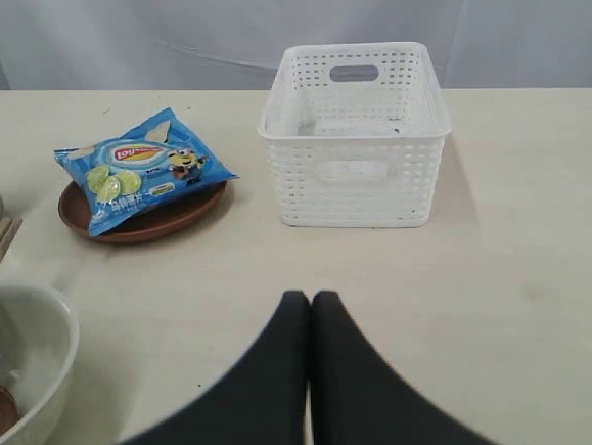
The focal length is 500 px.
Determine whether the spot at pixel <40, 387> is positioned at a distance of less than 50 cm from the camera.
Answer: Yes.
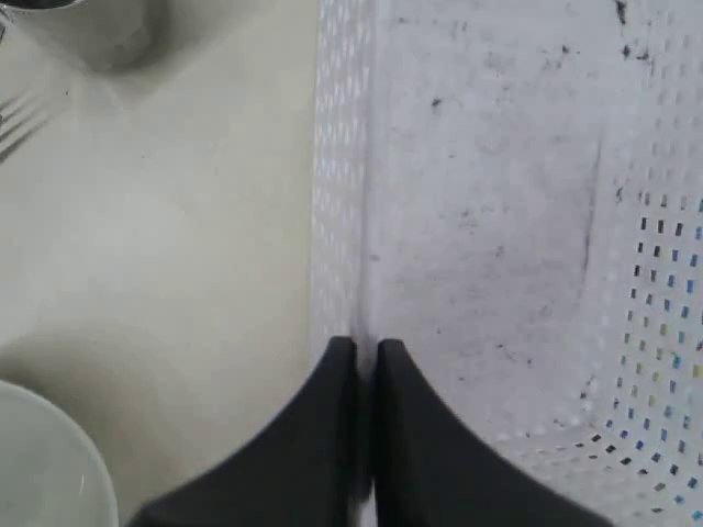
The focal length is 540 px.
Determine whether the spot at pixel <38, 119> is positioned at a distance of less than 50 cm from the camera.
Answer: Yes.
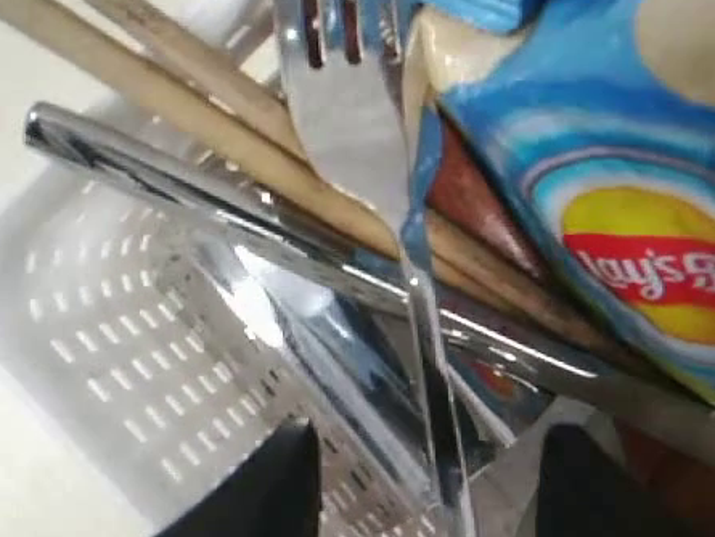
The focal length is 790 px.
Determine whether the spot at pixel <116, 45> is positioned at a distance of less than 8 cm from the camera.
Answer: No.
